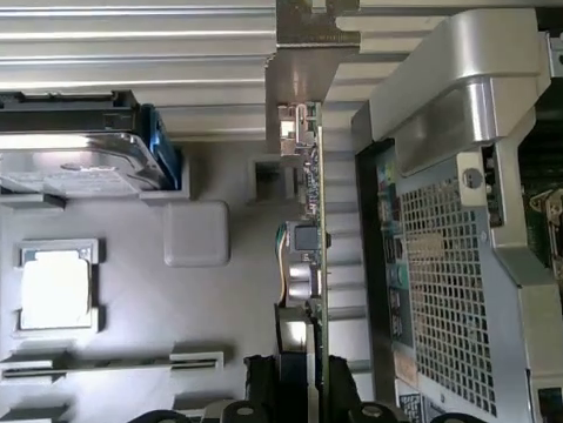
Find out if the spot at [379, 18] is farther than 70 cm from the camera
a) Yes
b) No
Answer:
b) No
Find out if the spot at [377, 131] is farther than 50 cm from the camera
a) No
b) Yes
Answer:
a) No
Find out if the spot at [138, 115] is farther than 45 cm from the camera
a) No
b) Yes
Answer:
a) No
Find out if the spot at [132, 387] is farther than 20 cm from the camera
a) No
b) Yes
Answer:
b) Yes
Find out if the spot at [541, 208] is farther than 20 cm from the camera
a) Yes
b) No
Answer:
a) Yes
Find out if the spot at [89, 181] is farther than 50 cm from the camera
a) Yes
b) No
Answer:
b) No
